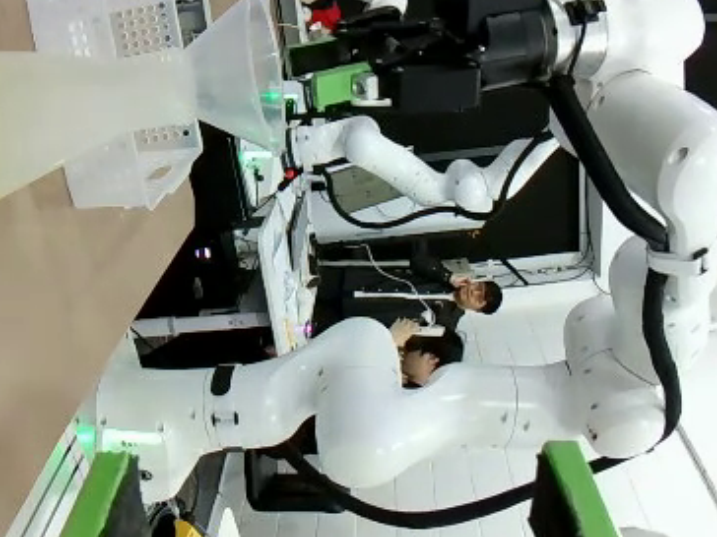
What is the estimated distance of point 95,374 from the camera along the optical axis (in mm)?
598

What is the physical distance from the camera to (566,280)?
15.361ft

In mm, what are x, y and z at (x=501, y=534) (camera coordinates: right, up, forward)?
(597, -1104, 2794)

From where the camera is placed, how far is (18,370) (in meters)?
0.47

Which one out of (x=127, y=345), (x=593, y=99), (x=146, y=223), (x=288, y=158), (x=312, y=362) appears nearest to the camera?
(x=593, y=99)

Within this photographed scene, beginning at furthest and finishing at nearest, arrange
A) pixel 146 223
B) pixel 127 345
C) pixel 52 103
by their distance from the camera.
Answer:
pixel 127 345, pixel 146 223, pixel 52 103

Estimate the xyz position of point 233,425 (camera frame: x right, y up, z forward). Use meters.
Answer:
(-0.152, -0.193, 0.849)

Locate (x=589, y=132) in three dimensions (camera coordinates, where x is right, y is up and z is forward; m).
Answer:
(0.175, 0.102, 0.513)

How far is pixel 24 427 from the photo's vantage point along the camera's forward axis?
1.525 ft

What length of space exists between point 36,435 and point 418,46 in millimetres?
390

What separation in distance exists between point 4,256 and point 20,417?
116 millimetres

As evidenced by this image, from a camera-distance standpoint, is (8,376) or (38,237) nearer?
(8,376)

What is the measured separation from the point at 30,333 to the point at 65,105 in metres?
0.20

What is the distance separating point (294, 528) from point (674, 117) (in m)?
2.84

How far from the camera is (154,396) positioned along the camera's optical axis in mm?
860

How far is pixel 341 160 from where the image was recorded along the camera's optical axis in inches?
78.17

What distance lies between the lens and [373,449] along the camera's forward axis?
788 millimetres

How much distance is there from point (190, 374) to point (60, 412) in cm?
35.8

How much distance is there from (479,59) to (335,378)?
0.49 metres

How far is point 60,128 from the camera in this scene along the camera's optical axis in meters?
0.39

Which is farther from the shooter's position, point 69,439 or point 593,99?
point 69,439

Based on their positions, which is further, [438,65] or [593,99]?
[593,99]

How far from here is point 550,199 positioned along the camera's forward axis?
4.59m
